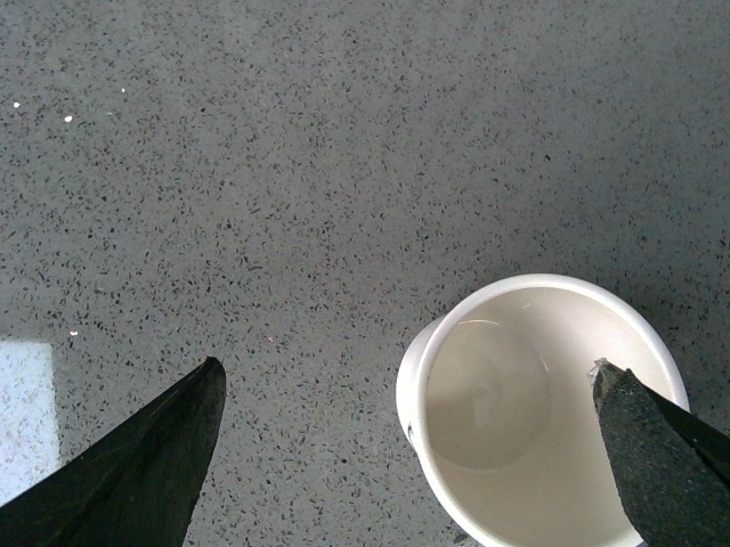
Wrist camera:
The spot at (x=451, y=141) closer than the spot at (x=457, y=508)? (Y/N)
Answer: N
please estimate depth for the spot at (x=468, y=72)
Answer: 26.6 cm
Please report the distance between the lens and the spot at (x=549, y=393).
Answer: 22.9 cm
Tell me which of the spot at (x=216, y=506) and the spot at (x=215, y=62) is more distant from the lens.
Answer: the spot at (x=215, y=62)
The spot at (x=335, y=135) — depth?
Answer: 25.4 cm
what is distance between the spot at (x=335, y=135) and the spot at (x=549, y=393)
Answer: 17.8 cm
